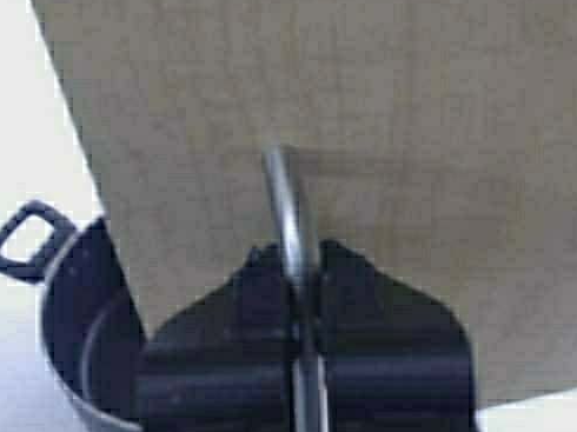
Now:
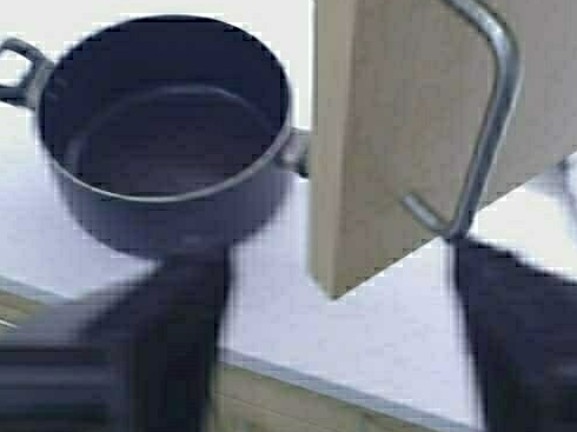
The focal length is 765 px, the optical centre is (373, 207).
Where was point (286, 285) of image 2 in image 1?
out of view
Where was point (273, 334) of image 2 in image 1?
out of view
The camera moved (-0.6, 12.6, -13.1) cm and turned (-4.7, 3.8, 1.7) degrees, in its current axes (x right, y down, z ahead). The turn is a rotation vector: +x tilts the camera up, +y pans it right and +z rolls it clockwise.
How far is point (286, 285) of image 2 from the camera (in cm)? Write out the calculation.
Match in image 1: out of view, so can't triangulate
Depth ≈ 68.9 cm
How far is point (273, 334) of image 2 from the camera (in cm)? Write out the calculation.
Match in image 1: out of view, so can't triangulate
Depth ≈ 65.9 cm
